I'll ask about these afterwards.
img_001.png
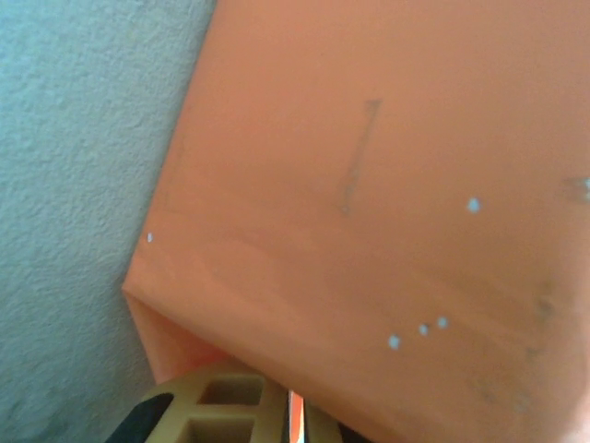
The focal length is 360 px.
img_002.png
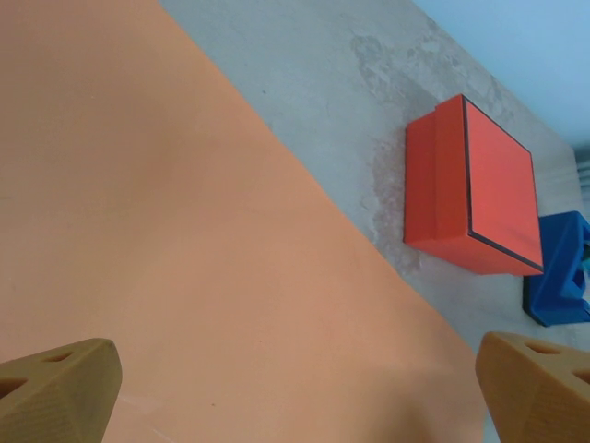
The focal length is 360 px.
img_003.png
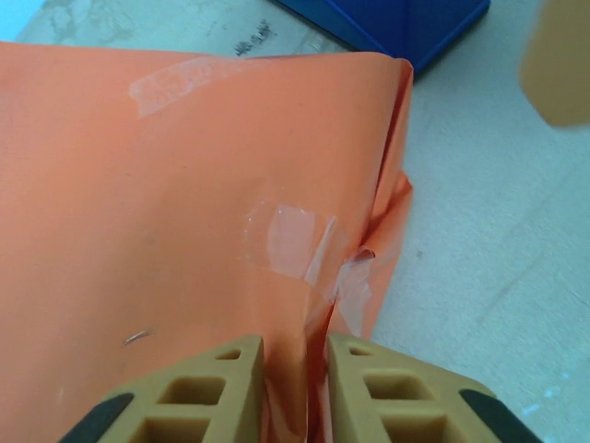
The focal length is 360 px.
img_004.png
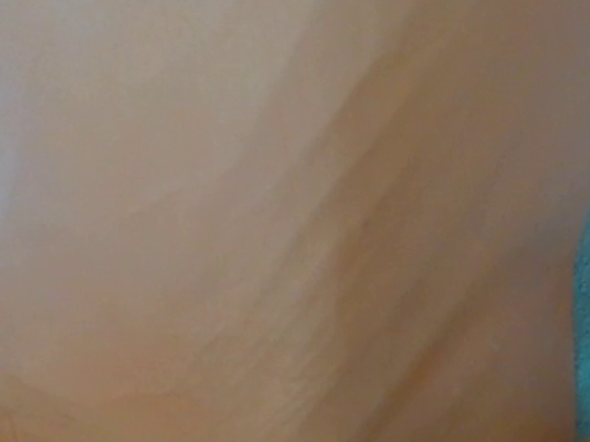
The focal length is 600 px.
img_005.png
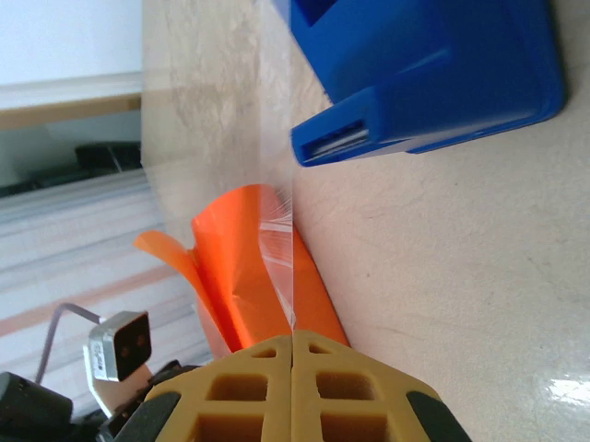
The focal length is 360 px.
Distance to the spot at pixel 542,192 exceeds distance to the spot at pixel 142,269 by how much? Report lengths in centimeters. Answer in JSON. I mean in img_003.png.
{"value_cm": 4.5}
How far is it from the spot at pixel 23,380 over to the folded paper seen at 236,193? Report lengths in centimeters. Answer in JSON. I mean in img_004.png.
{"value_cm": 4.2}
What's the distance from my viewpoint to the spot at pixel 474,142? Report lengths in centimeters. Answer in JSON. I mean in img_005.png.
{"value_cm": 13.6}
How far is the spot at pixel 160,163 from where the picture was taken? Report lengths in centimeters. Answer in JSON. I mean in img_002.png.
{"value_cm": 23.7}
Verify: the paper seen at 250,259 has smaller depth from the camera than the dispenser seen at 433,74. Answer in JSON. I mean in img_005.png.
{"value": false}
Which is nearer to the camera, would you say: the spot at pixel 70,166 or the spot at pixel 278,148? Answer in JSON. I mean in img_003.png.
{"value": "spot at pixel 278,148"}
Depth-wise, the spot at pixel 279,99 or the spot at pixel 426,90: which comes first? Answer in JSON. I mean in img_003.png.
{"value": "spot at pixel 279,99"}
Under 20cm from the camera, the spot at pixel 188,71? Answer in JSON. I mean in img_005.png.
{"value": false}
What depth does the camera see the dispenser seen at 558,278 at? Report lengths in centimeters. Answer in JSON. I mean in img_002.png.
{"value_cm": 47.3}
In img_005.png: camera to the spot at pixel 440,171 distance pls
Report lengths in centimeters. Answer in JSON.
{"value_cm": 15.4}
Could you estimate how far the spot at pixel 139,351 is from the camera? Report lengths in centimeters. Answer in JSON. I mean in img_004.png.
{"value_cm": 5.1}
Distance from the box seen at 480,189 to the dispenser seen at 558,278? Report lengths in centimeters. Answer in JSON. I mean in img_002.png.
{"value_cm": 25.0}
